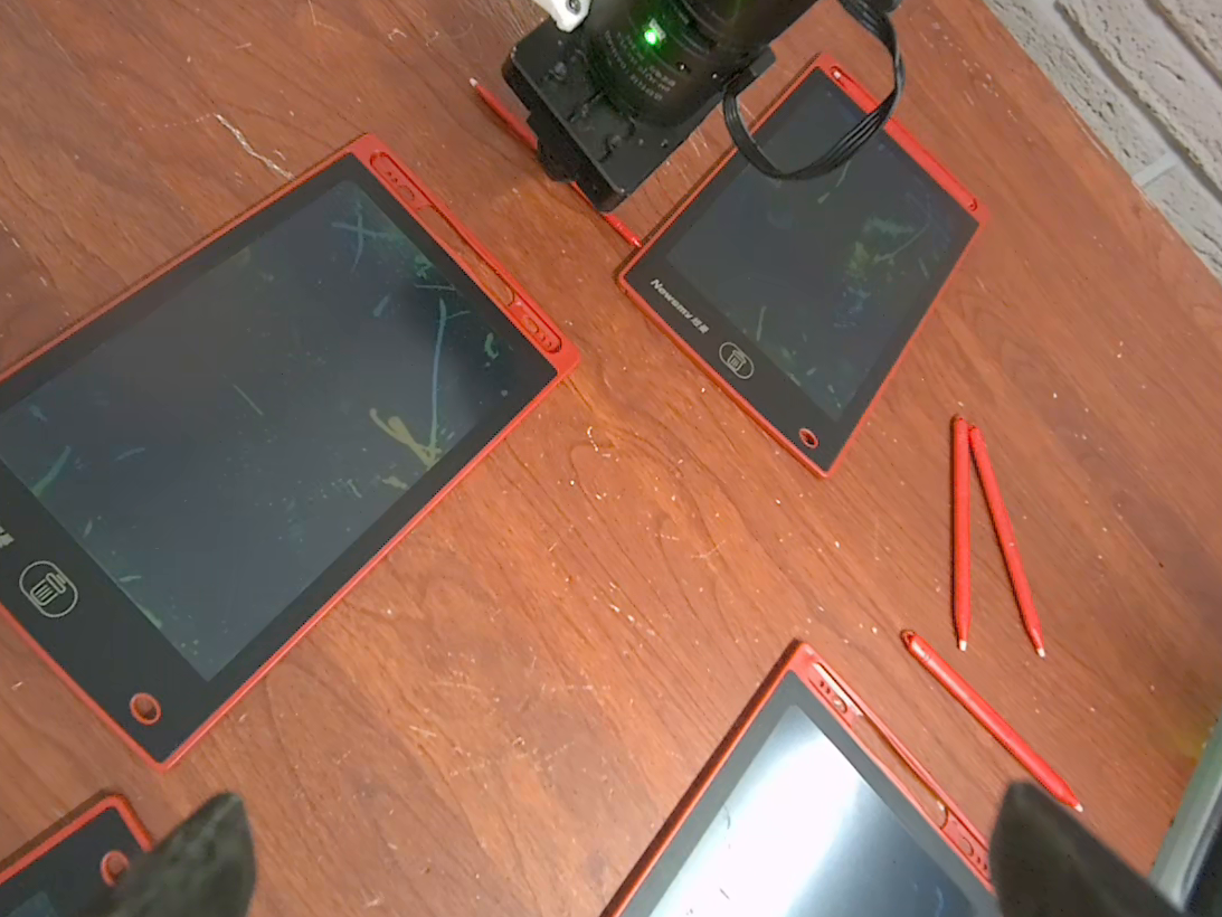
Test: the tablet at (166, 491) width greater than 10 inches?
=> nope
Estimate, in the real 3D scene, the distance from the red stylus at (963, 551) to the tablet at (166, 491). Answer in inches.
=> 14.3
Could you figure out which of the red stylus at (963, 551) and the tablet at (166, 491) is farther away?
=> red stylus
